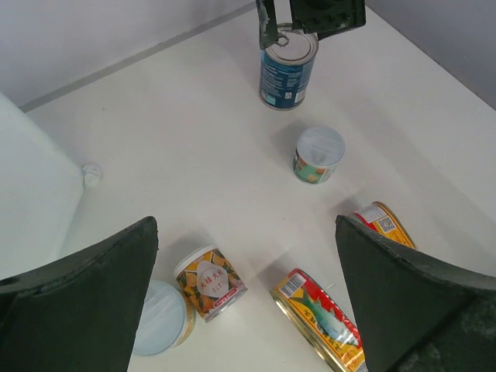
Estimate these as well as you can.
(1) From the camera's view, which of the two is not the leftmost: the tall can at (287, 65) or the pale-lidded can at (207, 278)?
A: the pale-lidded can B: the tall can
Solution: B
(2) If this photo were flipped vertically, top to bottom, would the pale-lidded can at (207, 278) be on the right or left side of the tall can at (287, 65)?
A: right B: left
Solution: B
